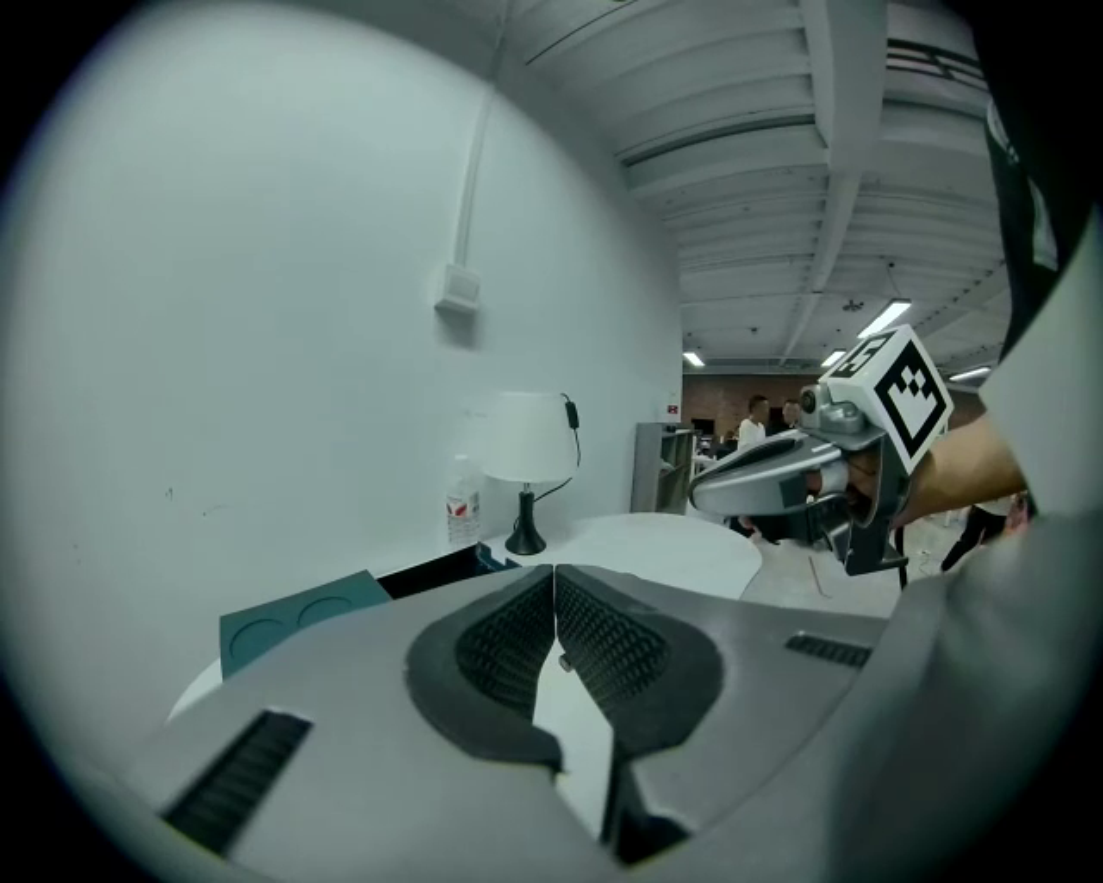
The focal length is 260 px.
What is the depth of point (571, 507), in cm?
90.1
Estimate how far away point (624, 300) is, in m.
1.096
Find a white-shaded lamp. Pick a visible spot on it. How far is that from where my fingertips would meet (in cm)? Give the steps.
Where the fingertips would meet: at (566, 560), depth ≈ 11.0 cm
White-shaded lamp: at (529, 440), depth ≈ 48.8 cm
Ahead = object depth − fingertip depth = 48.8 − 11.0 = 37.8 cm
Right of the fingertips ≈ -4.3 cm
Down from the fingertips ≈ -5.4 cm
Straight-line distance = √(ahead² + right² + down²) = √(37.8² + (-4.3)² + (-5.4)²) = 38.4 cm
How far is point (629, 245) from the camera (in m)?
1.124
